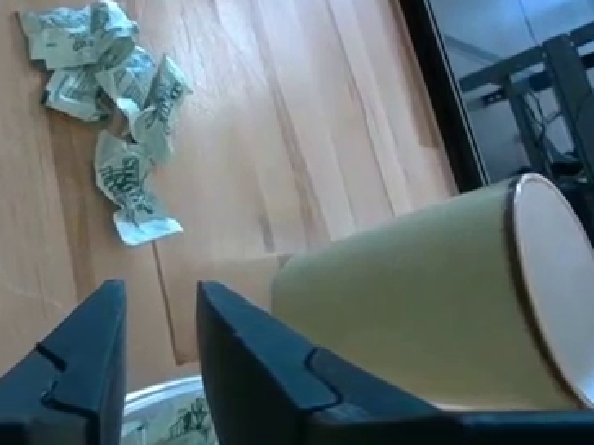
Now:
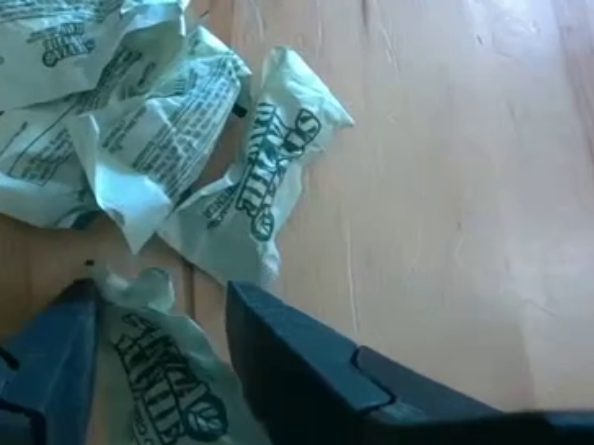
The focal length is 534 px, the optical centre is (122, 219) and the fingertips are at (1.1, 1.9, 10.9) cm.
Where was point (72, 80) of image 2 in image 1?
[85, 58]
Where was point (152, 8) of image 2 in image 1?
[123, 29]
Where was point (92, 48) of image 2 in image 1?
[92, 44]
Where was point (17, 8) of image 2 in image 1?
[61, 22]
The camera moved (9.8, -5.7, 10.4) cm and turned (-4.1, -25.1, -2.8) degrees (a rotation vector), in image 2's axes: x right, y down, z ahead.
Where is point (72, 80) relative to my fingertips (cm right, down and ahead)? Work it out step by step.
In image 1: (85, 58)
Lens distortion: small
Corrected for the turn = (85, 58) rotated by (4.1, 25.1, 2.8) degrees = (341, 5)
Disparity in x = 341 - 72 = 269 px
Pixels from centre = 341 - 122 = 219 px
Depth = (focal length * move right - pixels from centre * move ahead) / disparity = (534 * 9.8 - 219 * 10.4) / 269 = (5233.2 - 2277.6) / 269 = 2955.6 / 269 = 11.0 cm
Right of the camera = (x - centre x) * depth / focal length = (72 - 122) * 11.0 / 534 = -1.0 cm
Down from the camera = (y - centre y) * depth / focal length = (80 - 219) * 11.0 / 534 = -2.9 cm
From the fingertips = (right, down, depth) - fingertips = (-1.0, -2.9, 11.0) - (1.1, 1.9, 10.9) = (-2.1, -4.8, 0.1) cm
Between the fingers? no
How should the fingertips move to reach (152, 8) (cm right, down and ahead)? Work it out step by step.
In image 1: (123, 29)
Lens distortion: small
Corrected for the turn = (123, 29) rotated by (4.1, 25.1, 2.8) degrees = (390, -33)
Disparity in x = 390 - 152 = 238 px
Pixels from centre = 390 - 122 = 268 px
Depth = (focal length * move right - pixels from centre * move ahead) / disparity = (534 * 9.8 - 268 * 10.4) / 238 = (5233.2 - 2787.2) / 238 = 2446 / 238 = 10.3 cm
Right of the camera = (x - centre x) * depth / focal length = (152 - 122) * 10.3 / 534 = 0.6 cm
Down from the camera = (y - centre y) * depth / focal length = (8 - 219) * 10.3 / 534 = -4.1 cm
From the fingertips = (right, down, depth) - fingertips = (0.6, -4.1, 10.3) - (1.1, 1.9, 10.9) = (-0.5, -6.0, -0.6) cm
Between the fingers? no
